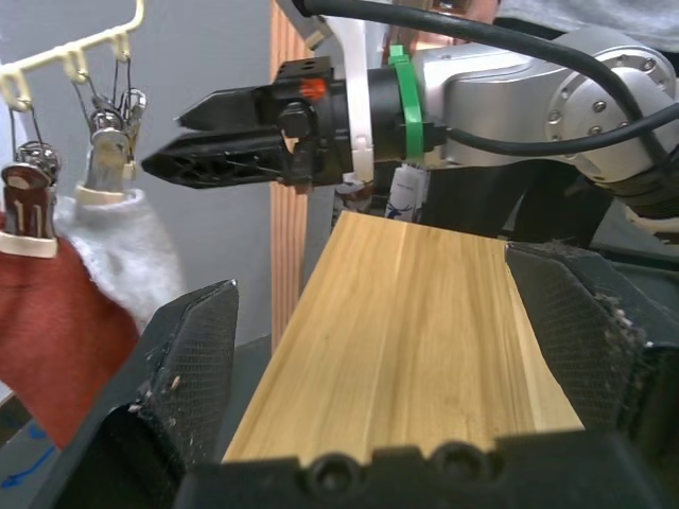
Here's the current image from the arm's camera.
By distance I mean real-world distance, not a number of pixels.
The distance from the spot at pixel (166, 468) to the spot at pixel (585, 419) is 74 mm.
The spot at pixel (362, 247) lies at roughly 542 mm from the camera.
By my estimate, the spot at pixel (427, 124) is 199 mm from the camera.
The spot at pixel (484, 380) lies at a distance from the spot at pixel (427, 124) of about 277 mm.
The range offset of the spot at pixel (484, 380) beyond the spot at pixel (672, 175) is 177 mm.
A straight line from the spot at pixel (672, 175) to the spot at pixel (362, 247) would be 362 mm long.
The camera sees the spot at pixel (585, 419) at a depth of 76 mm.
Measured from the camera, the spot at pixel (166, 468) is 66 mm away.
